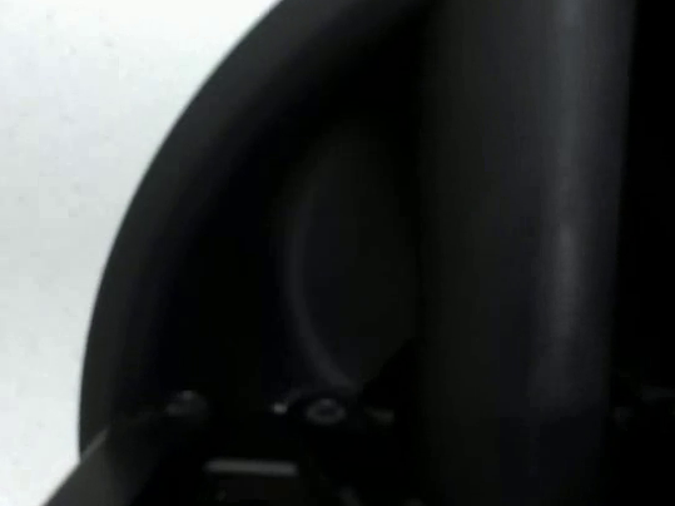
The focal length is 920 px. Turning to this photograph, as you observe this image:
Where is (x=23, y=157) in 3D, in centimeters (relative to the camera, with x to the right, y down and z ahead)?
(-11.4, -3.5, 33.3)

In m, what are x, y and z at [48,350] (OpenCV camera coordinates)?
(-0.110, 0.037, 0.347)

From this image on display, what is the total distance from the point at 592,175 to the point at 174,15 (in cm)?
21.3

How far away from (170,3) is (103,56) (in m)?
0.031

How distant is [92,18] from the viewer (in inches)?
12.52

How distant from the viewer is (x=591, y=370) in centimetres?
13.8

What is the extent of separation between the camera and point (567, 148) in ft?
0.438

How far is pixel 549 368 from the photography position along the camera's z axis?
13.7 centimetres

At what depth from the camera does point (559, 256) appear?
0.135 m

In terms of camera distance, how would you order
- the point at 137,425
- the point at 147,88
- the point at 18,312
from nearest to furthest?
the point at 137,425 < the point at 147,88 < the point at 18,312

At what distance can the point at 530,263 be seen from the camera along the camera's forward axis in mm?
136

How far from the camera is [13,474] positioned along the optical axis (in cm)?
36.1

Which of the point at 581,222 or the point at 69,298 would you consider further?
the point at 69,298

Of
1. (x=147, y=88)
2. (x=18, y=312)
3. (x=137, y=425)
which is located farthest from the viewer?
(x=18, y=312)

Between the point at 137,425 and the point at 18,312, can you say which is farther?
the point at 18,312

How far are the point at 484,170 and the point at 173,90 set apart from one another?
8.04 inches

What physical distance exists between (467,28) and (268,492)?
72mm

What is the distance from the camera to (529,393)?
13.7cm

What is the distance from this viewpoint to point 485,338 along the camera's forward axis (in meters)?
0.139

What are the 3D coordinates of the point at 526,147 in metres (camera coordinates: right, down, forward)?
(0.027, -0.015, 0.134)

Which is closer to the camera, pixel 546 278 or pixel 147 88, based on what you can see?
pixel 546 278

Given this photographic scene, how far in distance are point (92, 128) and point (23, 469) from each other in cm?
13.9

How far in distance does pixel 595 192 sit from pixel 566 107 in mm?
13
